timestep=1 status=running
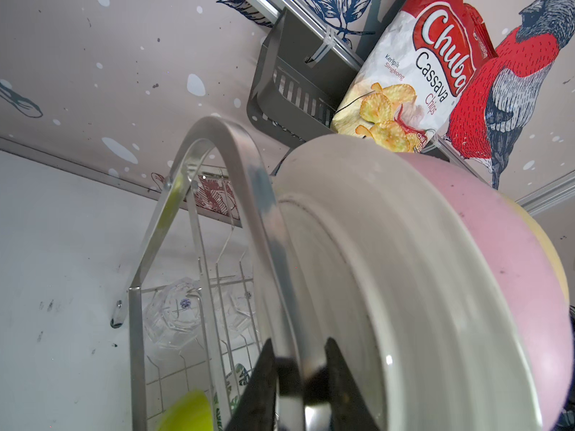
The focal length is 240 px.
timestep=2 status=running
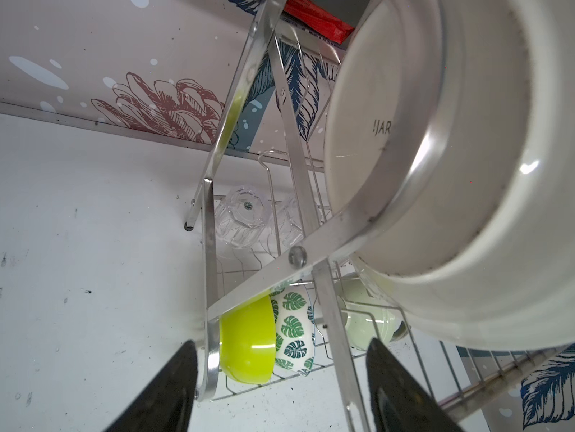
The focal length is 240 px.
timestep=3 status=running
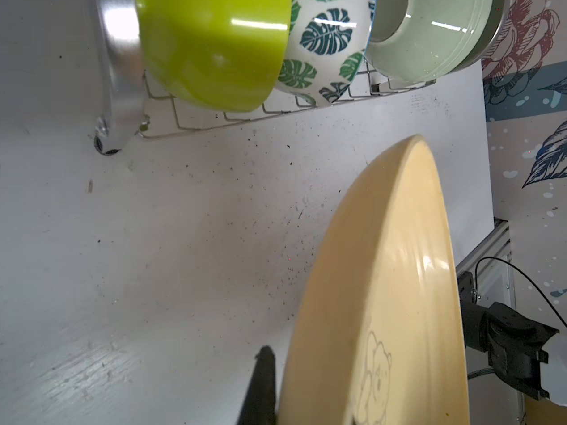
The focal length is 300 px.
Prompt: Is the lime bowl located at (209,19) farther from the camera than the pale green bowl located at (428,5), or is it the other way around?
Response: The pale green bowl is further.

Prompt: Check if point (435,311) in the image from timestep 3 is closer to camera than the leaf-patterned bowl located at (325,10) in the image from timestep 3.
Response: no

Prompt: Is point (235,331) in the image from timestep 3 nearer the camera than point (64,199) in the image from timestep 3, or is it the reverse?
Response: Going with point (64,199) in the image from timestep 3.

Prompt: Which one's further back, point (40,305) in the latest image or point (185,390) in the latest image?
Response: Point (185,390) in the latest image is further away.

